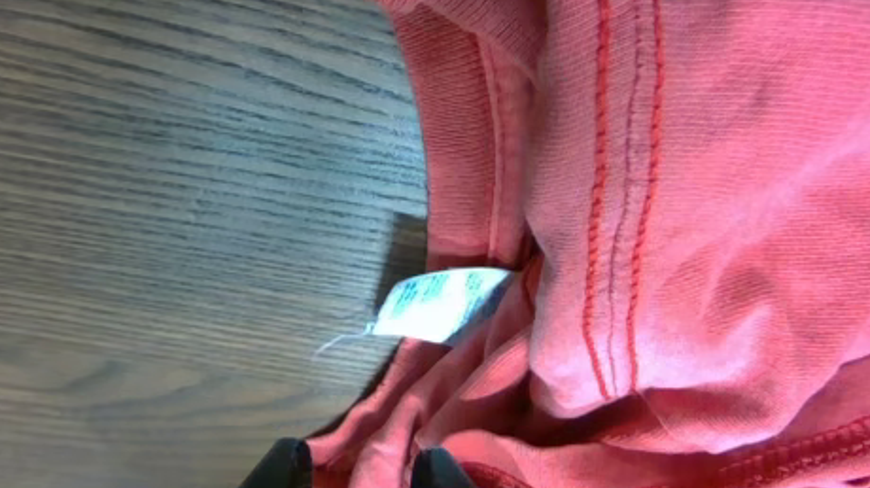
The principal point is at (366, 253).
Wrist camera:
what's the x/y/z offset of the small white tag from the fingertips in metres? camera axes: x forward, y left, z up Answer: (0.057, -0.018, 0.022)
